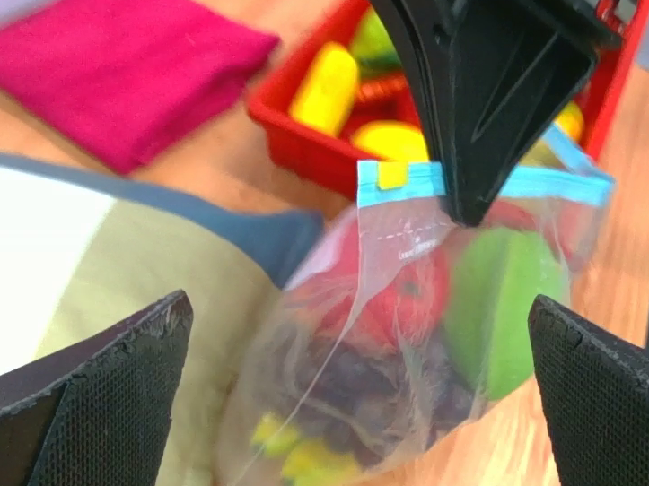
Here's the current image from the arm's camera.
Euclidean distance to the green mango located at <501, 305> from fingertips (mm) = 126
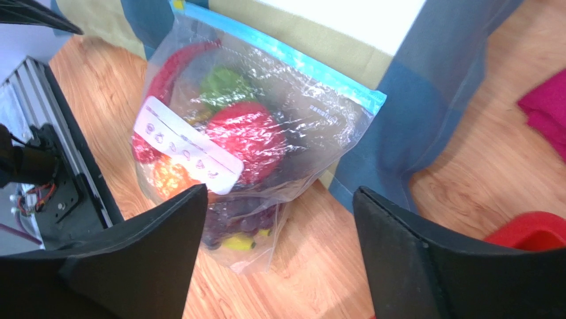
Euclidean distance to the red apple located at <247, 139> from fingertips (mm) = 112
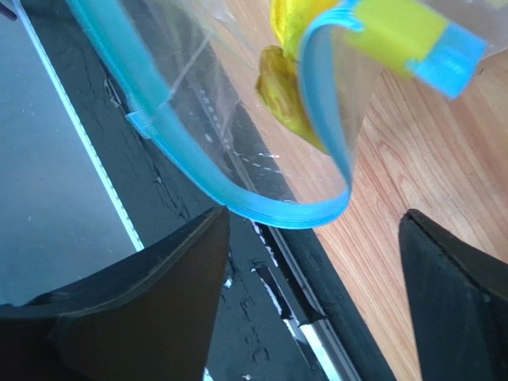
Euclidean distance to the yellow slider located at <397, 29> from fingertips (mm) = 89
